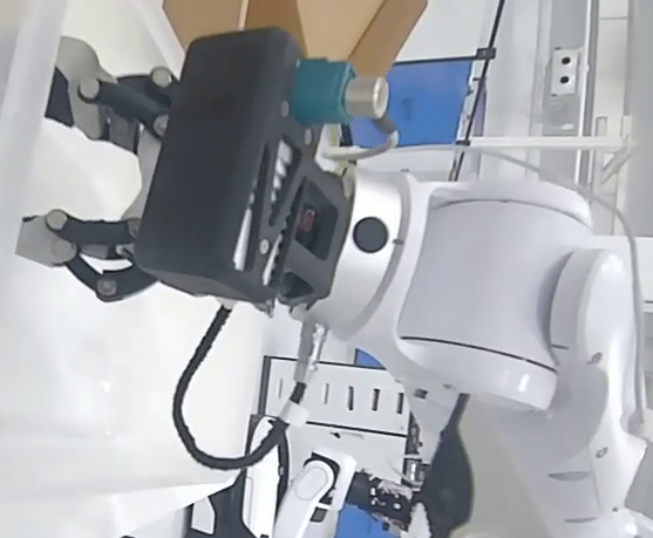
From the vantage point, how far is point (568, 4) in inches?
204.31

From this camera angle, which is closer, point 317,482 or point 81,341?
point 81,341

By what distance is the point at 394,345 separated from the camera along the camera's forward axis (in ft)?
0.89

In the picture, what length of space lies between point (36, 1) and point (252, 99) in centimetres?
8.4

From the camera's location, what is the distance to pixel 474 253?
0.908 ft

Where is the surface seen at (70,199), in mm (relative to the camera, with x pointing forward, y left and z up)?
(333, 154, 46)

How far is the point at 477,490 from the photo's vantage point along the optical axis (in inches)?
3.89

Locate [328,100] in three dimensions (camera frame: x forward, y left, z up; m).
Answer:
(0.155, 0.000, 0.042)

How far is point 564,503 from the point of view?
308mm

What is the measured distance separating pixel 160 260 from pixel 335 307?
124mm

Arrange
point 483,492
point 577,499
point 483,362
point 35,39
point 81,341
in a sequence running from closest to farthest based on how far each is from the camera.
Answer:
point 483,492
point 35,39
point 483,362
point 577,499
point 81,341

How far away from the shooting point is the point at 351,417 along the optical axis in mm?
2614

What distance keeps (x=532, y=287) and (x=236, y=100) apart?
173 mm

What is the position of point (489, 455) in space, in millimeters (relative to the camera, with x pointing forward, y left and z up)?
(107, -29, -34)

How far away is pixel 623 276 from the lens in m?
0.28

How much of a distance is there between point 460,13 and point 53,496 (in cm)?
359.9

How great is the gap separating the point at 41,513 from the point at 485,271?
11.51 inches

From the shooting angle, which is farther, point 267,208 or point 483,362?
point 483,362

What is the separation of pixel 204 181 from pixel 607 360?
0.683ft

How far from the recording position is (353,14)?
75.3 centimetres

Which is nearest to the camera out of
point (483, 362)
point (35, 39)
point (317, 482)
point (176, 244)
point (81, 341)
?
point (176, 244)

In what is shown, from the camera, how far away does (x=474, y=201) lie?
28.5cm

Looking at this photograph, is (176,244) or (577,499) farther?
(577,499)
